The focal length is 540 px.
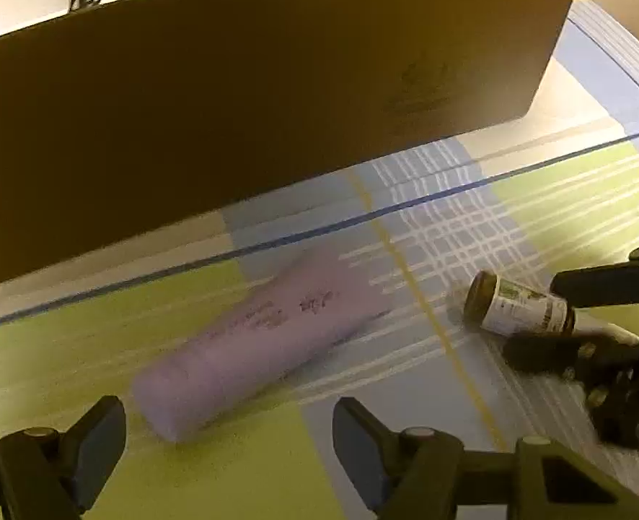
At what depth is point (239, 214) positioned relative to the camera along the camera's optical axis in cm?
25.1

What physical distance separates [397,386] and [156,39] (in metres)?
0.16

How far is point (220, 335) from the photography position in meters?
0.19

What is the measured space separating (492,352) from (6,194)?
0.686 feet

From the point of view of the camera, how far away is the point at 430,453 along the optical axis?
0.09m

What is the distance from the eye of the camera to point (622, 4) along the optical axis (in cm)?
96.7

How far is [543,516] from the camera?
0.222ft

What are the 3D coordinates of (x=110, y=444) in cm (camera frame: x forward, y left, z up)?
(11.0, 4.6, -4.2)

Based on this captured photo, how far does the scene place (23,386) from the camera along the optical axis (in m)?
0.19

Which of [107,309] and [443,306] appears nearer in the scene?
[107,309]

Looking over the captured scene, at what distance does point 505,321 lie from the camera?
213 millimetres

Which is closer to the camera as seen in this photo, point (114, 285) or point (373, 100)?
point (114, 285)

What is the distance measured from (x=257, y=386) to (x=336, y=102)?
125 mm

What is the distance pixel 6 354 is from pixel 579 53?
0.46 meters

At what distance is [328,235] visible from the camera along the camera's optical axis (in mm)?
250

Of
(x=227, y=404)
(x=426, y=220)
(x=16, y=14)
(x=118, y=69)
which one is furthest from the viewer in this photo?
(x=16, y=14)

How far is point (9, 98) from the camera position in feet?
0.48

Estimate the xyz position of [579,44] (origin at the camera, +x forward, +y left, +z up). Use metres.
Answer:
(0.399, -0.231, 0.183)

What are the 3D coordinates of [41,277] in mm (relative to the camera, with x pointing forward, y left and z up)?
(218, 124, -7)

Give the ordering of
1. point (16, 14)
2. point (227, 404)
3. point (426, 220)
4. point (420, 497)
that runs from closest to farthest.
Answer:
point (420, 497), point (227, 404), point (426, 220), point (16, 14)

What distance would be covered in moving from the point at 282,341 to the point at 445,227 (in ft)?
0.36

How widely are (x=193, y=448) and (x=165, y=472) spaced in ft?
0.05

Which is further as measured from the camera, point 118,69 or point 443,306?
point 443,306
